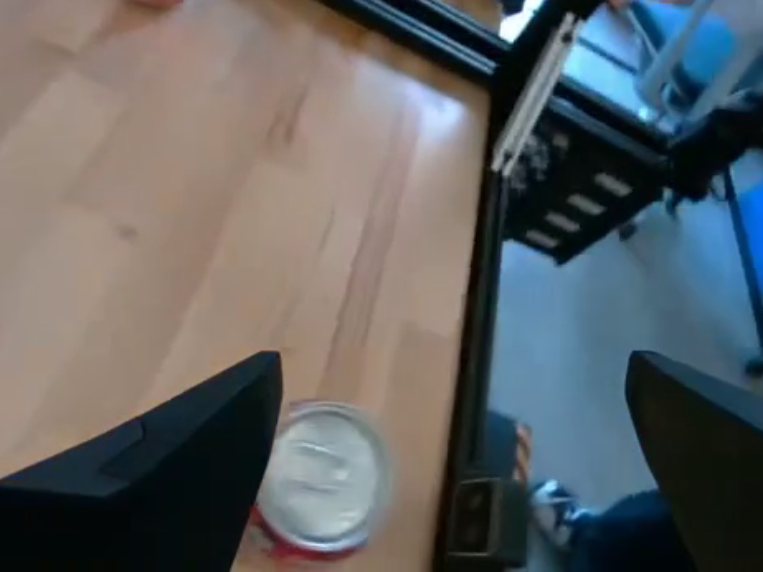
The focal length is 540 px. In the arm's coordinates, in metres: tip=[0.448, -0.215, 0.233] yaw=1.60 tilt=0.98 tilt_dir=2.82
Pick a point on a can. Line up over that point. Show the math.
Can: pixel (322, 498)
Spot straight below the gripper: (289, 476)
Offset right in the picture: about 0.014 m
Offset up in the picture: about -0.007 m
Picture right, in the arm's axes = (cos(yaw), sin(yaw)) = (cos(1.60), sin(1.60)) = (-0.029, 1.000)
Picture up, in the arm's axes = (-sin(yaw), cos(yaw)) = (-1.000, -0.029)
Move = offset right * picture right + offset up * picture up = 0.014 * (-0.029, 1.000) + (-0.007) * (-1.000, -0.029) = (0.007, 0.014) m
Target = tip + move = (0.448, -0.215) + (0.007, 0.014) = (0.455, -0.201) m
Length of the move = sqrt(0.007^2 + 0.014^2) = 0.016 m
Lined up already (within 0.02 m)? 0.016 < 0.02, so yes
